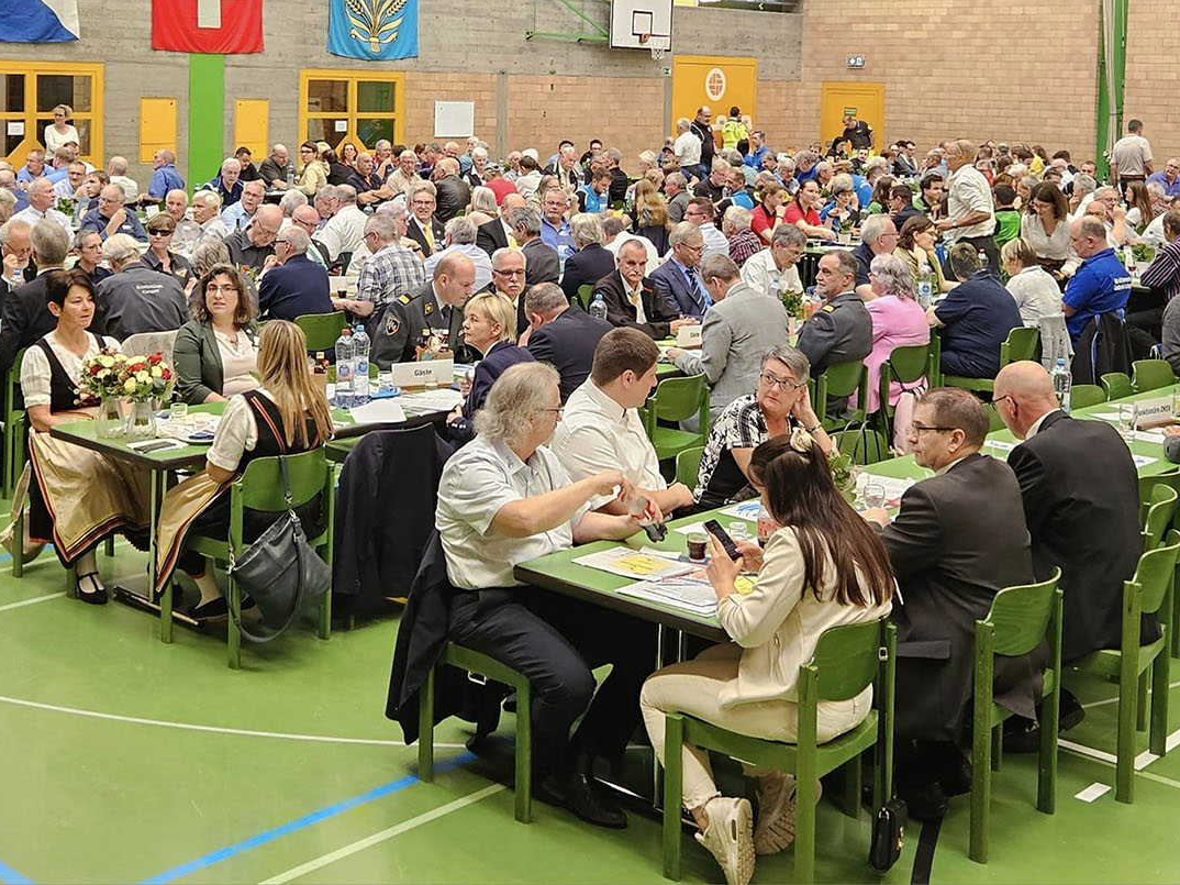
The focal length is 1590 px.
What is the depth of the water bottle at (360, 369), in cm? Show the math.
Edges: (360, 326), (359, 403)
Physical size ~ 37.1 cm
Apparent size = sqrt((360 - 359)**2 + (403 - 326)**2) = 77 px
Distance = focal length * physical size / apparent size = 1590 * 37.1 / 77 = 766.1 cm
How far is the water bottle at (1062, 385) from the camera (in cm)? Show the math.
Edges: (1061, 357), (1063, 409)
Physical size ~ 25.4 cm
Apparent size = sqrt((1063 - 1061)**2 + (409 - 357)**2) = 52 px
Distance = focal length * physical size / apparent size = 1590 * 25.4 / 52 = 776.7 cm
